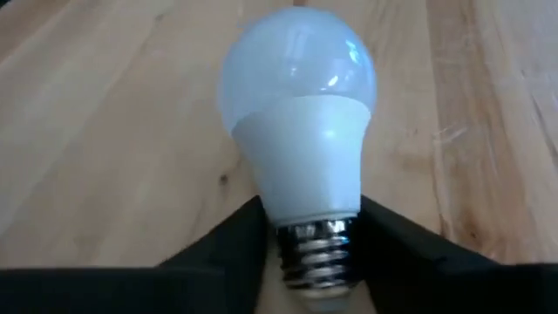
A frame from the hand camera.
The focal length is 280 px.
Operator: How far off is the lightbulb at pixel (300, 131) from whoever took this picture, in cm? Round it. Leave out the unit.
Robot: 8
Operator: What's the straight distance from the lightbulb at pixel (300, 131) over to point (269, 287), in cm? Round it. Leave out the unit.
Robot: 6
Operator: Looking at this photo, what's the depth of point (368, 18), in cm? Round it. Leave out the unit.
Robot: 18
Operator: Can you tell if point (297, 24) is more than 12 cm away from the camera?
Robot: no
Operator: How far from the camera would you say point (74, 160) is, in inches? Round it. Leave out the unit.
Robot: 5
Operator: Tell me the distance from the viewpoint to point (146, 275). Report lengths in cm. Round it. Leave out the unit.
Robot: 3
